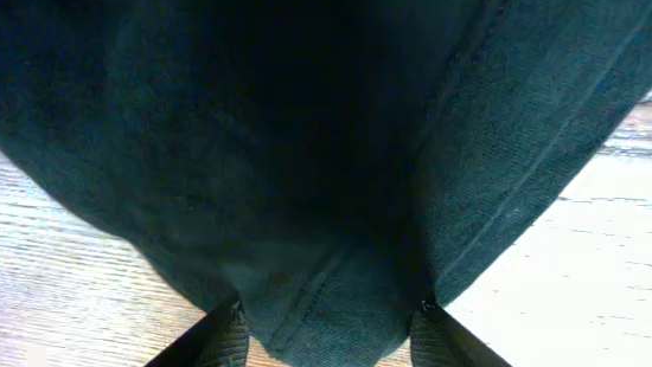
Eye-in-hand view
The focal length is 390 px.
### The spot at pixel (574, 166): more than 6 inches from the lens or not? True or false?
false

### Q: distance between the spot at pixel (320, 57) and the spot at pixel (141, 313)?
3.6 inches

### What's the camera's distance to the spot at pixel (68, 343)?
4.9 inches

